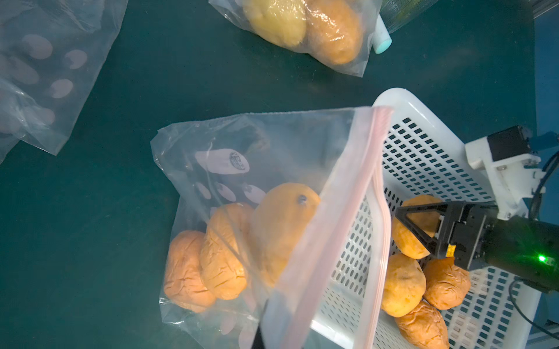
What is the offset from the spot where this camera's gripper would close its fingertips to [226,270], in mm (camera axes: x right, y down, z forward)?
(-47, 23, 88)

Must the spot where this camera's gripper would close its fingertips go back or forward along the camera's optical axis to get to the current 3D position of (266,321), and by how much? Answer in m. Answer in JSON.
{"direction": "back", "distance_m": 0.022}

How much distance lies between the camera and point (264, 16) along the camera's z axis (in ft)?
0.752

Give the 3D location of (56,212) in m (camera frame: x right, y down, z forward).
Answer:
(-0.246, 0.026, 0.217)

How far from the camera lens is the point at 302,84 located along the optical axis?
0.295 m

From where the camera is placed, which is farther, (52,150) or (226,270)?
(52,150)

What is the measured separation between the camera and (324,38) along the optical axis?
244 mm

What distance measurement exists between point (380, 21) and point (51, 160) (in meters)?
0.469

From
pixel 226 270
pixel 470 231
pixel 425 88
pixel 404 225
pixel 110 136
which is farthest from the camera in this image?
pixel 425 88

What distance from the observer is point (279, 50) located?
286 mm

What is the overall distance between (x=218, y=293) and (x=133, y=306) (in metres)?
0.134

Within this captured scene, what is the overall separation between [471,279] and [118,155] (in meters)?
0.545

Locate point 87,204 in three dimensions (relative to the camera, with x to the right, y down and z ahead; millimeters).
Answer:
(-217, 19, 225)

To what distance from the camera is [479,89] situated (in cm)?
39.4

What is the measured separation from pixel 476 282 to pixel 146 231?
497mm

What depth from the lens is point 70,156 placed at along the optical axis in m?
0.221

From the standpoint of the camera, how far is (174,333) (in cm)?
24.6

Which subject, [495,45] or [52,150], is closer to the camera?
[52,150]

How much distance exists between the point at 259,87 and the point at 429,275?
36.8 cm

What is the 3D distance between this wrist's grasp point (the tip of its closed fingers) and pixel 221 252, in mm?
109

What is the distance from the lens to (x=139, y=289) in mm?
237

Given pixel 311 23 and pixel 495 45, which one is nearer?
pixel 311 23

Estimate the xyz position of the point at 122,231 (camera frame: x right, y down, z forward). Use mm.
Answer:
(-183, 49, 233)

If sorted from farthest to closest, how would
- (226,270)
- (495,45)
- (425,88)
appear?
(495,45)
(425,88)
(226,270)

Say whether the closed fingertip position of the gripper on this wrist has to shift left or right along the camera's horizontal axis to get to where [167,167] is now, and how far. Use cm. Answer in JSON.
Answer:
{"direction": "left", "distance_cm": 13.8}

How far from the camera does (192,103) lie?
255 mm

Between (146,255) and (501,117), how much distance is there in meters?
0.692
